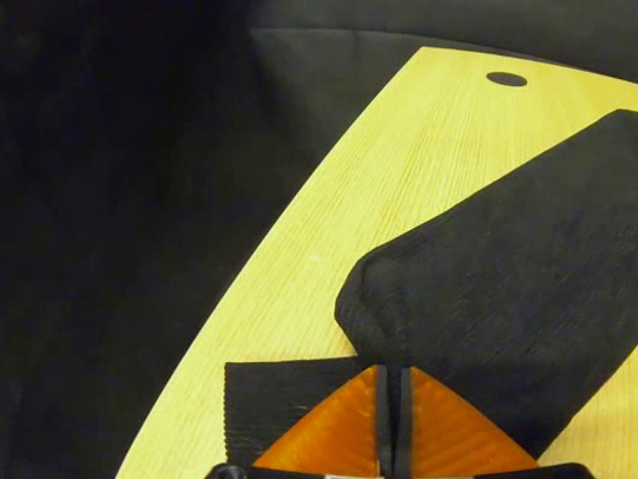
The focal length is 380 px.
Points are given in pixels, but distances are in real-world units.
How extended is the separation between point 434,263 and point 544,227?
0.073 m

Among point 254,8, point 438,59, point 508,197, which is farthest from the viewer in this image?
point 254,8

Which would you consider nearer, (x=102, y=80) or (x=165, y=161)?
(x=102, y=80)

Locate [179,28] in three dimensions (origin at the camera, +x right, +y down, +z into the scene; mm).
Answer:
(-255, -381, 500)

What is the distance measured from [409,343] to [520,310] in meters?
0.054

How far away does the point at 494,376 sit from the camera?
0.126 metres

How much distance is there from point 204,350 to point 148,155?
48.6 centimetres

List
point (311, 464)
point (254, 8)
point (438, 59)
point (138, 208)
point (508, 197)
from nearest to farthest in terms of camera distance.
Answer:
point (311, 464) < point (508, 197) < point (438, 59) < point (138, 208) < point (254, 8)

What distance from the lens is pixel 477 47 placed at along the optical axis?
58.4 centimetres

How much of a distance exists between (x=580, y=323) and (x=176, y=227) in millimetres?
610

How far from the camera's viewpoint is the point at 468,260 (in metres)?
0.174

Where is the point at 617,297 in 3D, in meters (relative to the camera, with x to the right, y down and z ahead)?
(0.143, 0.036, 0.139)

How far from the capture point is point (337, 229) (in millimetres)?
203

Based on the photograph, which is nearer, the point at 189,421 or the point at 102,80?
the point at 189,421

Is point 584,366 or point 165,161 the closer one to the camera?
point 584,366

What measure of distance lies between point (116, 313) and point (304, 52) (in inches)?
26.23

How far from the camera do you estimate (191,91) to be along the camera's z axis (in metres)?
0.598

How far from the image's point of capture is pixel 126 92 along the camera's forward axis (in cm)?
44.9

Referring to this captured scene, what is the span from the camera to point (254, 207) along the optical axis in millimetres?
821

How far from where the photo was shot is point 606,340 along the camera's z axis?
12.4cm

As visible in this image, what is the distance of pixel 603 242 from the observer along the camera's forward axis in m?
0.165

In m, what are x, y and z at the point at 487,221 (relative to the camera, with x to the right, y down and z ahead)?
(0.093, -0.011, 0.192)

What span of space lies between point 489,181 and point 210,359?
0.204m
